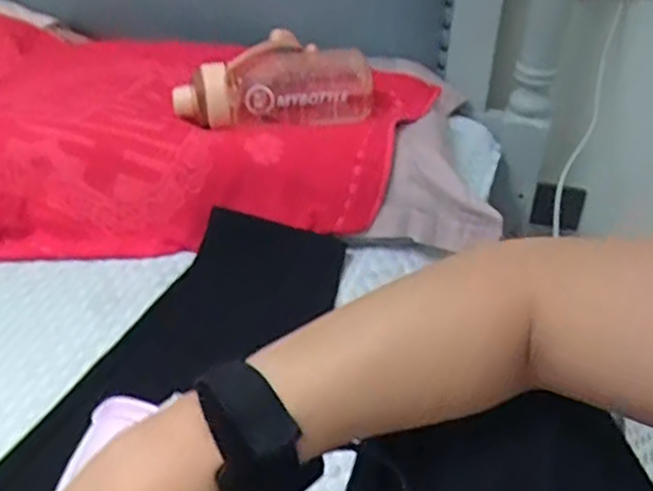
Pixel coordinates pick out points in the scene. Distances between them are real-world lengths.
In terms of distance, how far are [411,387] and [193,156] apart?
485mm

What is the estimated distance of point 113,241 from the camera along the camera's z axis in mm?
766

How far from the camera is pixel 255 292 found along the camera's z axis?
0.71 metres

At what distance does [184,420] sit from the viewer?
303mm

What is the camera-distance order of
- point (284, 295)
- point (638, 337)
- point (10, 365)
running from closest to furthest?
1. point (638, 337)
2. point (10, 365)
3. point (284, 295)

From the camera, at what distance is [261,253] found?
0.73 m

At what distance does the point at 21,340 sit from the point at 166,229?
184 millimetres

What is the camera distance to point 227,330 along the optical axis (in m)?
0.69

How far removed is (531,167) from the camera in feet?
3.22

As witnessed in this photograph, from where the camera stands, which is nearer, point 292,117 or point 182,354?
point 182,354

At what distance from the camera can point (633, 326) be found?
0.29m

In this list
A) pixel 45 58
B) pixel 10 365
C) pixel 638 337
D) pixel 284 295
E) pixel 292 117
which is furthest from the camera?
pixel 45 58

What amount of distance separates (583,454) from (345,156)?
0.42 meters

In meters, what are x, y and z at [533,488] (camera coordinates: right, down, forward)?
(0.116, 0.135, 0.388)

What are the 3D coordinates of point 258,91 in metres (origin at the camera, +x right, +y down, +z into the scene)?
(-0.075, -0.169, 0.768)

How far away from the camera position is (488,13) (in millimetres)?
982

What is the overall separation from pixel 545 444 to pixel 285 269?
15.42 inches

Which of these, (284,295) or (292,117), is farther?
(292,117)

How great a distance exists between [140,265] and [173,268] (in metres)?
0.04

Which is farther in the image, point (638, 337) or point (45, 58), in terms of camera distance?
point (45, 58)

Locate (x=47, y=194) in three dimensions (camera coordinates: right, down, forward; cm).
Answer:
(-30.5, -5.6, 76.0)

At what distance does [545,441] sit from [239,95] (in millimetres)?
526

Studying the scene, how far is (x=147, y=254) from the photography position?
76.9 cm
